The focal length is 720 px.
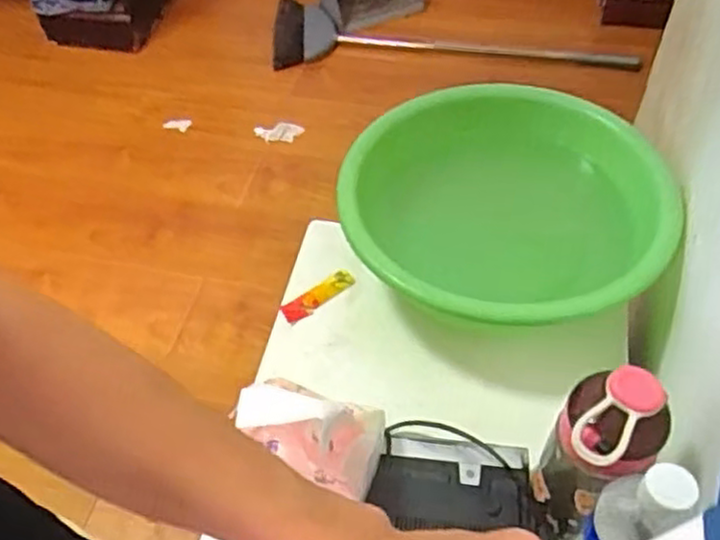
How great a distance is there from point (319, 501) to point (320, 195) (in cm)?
122.7

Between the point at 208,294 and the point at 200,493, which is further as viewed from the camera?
the point at 208,294

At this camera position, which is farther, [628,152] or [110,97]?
[110,97]

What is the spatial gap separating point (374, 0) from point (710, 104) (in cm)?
141.5

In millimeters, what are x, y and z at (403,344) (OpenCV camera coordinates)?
(45, 80, 780)

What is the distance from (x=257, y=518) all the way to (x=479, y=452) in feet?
1.16

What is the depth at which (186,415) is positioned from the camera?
1.159ft

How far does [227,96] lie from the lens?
5.750ft

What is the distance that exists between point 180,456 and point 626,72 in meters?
1.64

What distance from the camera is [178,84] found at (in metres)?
1.84

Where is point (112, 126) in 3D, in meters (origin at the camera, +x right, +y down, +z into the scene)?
(-0.656, -0.381, 1.894)

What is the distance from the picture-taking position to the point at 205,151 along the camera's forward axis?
5.530 feet

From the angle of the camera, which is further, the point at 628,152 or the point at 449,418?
the point at 628,152

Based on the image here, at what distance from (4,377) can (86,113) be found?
5.710ft

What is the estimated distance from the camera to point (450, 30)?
192.5 centimetres

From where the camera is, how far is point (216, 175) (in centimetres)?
164.9

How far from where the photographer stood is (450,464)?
653 millimetres

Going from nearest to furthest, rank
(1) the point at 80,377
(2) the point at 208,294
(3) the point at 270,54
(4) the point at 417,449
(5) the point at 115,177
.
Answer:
(1) the point at 80,377
(4) the point at 417,449
(2) the point at 208,294
(5) the point at 115,177
(3) the point at 270,54

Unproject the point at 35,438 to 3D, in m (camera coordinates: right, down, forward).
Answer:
(-0.160, 0.083, 0.344)

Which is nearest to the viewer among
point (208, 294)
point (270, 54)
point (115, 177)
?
point (208, 294)

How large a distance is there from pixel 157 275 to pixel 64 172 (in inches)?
15.50

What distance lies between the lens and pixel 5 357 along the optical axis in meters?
0.32

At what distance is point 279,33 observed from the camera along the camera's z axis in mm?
1946
